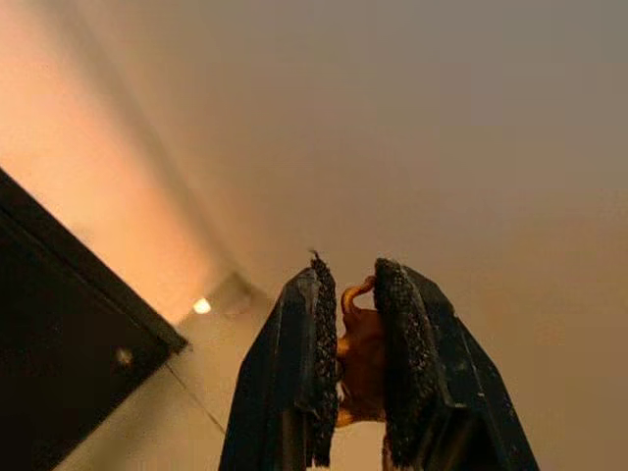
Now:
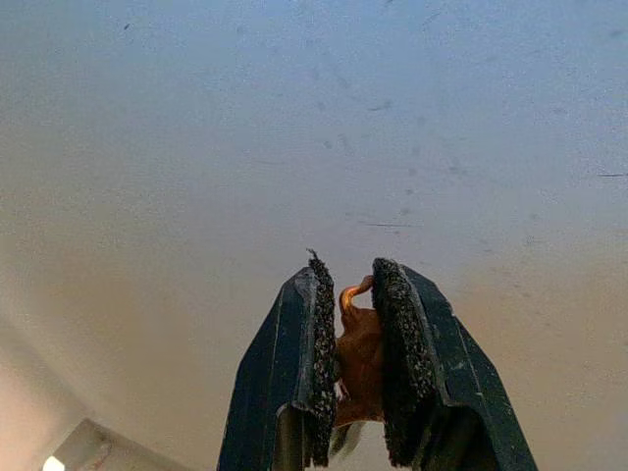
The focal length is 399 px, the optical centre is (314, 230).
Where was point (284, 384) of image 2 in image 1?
on the gripper
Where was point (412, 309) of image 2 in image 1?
on the gripper
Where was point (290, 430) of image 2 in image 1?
on the gripper
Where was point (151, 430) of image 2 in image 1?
hidden
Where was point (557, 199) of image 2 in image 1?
out of view
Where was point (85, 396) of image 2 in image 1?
[234, 253]
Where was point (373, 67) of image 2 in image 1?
out of view
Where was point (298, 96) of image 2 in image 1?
out of view
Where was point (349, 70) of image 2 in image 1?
out of view
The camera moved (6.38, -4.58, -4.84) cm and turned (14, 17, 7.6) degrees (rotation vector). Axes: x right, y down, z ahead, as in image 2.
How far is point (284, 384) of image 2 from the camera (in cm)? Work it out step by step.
Same point in image 1: it moves with the camera, so can't triangulate
Depth by eye: about 6.9 cm
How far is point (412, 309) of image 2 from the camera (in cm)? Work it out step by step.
Same point in image 1: it moves with the camera, so can't triangulate
Depth by eye: about 8.5 cm
